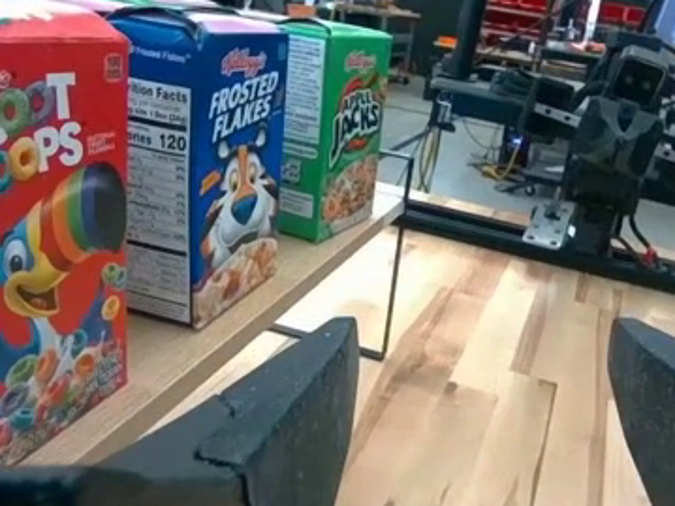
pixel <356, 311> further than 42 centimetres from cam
yes
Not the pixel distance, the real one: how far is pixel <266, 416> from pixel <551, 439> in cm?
42.5 centimetres
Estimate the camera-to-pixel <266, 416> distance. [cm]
7.1 centimetres
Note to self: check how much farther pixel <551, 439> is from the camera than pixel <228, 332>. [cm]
17.0 centimetres
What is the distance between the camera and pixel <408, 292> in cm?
65.0 centimetres
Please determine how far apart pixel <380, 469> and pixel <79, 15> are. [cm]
32.5 centimetres
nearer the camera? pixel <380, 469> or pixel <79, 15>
pixel <79, 15>
